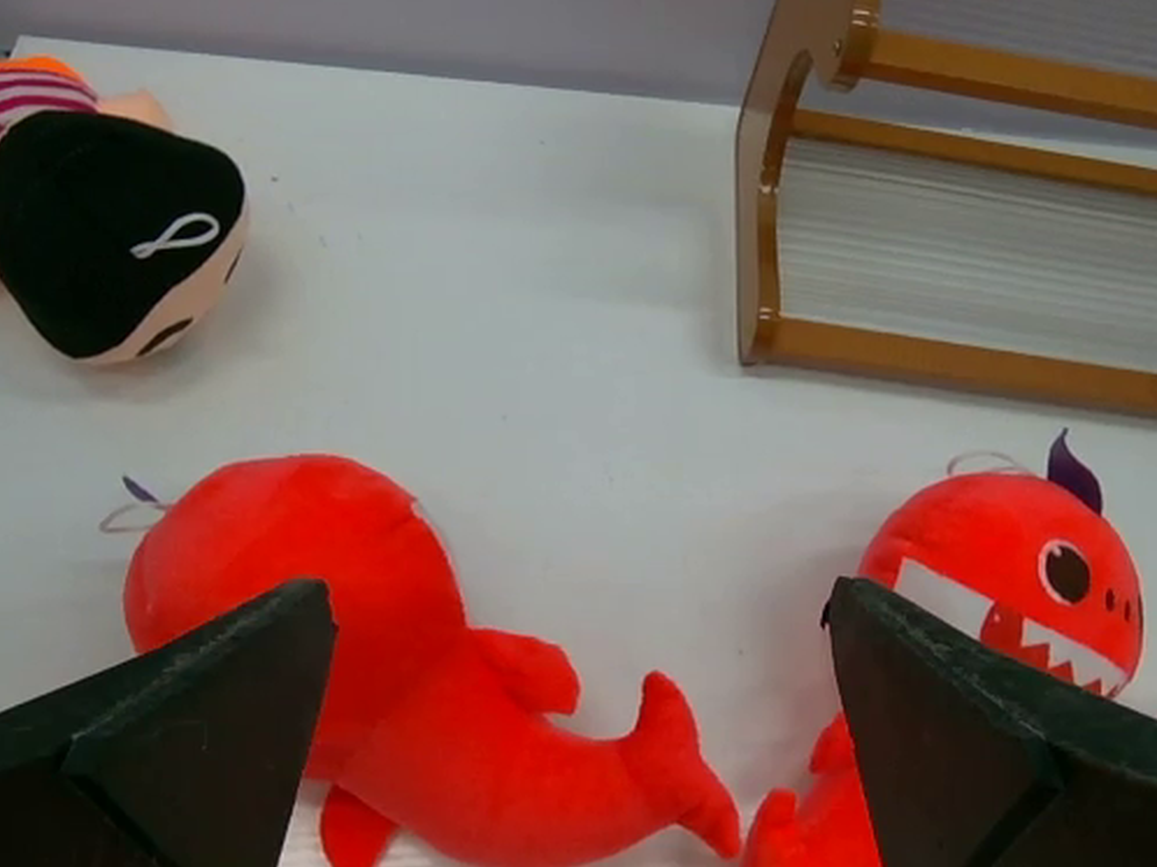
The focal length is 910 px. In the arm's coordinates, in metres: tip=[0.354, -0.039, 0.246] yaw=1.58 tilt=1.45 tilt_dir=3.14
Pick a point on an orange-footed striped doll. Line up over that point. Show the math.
Orange-footed striped doll: at (105, 219)
Going straight down, the gripper lands at: (526, 825)
Gap right in the picture ≈ -0.176 m
Gap up in the picture ≈ 0.211 m
Picture right, in the arm's axes = (cos(yaw), sin(yaw)) = (cos(1.58), sin(1.58)) = (-0.009, 1.000)
Picture up, in the arm's axes = (-sin(yaw), cos(yaw)) = (-1.000, -0.009)
Move = gap right × picture right + gap up × picture up = -0.176 × (-0.009, 1.000) + 0.211 × (-1.000, -0.009) = (-0.209, -0.178) m
Goal = tip + move = (0.354, -0.039) + (-0.209, -0.178) = (0.145, -0.217) m
Distance to move = √((-0.209)² + (-0.178)²) = 0.275 m
Lined up to begin with (within 0.02 m)? 0.275 ≥ 0.02, so no
